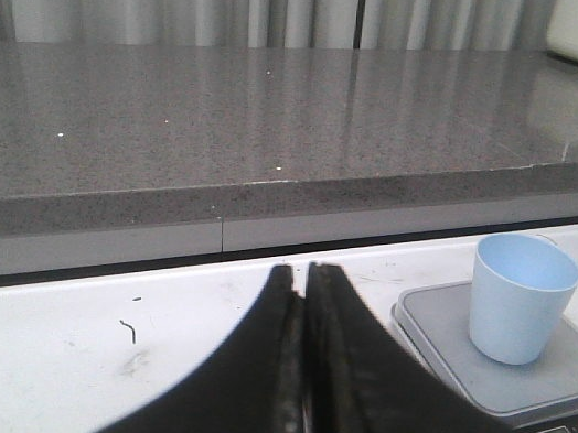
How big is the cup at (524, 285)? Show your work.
Physical span ~ 10.2 cm
Edges: (512, 363), (532, 236)
Span in pixels = sqrt((532 - 512)**2 + (363 - 236)**2) = 129 px
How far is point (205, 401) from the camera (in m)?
0.07
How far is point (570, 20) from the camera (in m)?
1.21
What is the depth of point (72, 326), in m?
0.49
